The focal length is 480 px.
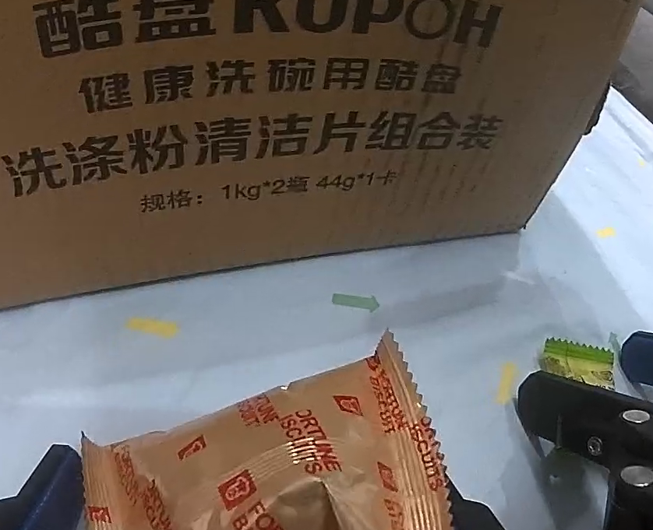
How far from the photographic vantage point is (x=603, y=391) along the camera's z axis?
0.106 meters

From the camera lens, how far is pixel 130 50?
0.269 feet

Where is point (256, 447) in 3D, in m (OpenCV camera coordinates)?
(-0.012, 0.032, 0.080)

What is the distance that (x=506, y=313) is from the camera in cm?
16.1

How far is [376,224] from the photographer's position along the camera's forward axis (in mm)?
154

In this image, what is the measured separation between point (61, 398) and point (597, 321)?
0.189 meters

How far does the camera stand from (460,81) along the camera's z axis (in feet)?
0.381

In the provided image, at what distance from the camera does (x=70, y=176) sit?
0.099 m

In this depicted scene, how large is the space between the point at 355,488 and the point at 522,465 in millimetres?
76

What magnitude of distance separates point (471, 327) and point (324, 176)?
0.230 ft

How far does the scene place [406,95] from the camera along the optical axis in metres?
0.115

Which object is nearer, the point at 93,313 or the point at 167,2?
the point at 167,2

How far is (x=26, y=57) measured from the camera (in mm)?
73

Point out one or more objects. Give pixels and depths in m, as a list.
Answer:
- biscuit packet (268, 521): 0.068 m
- cardboard box (182, 54): 0.087 m

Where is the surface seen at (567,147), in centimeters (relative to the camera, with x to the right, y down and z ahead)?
(8.7, -4.3, 15.2)

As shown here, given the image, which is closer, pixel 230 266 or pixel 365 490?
pixel 365 490

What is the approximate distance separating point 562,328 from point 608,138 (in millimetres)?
190

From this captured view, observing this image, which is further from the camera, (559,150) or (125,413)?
(559,150)
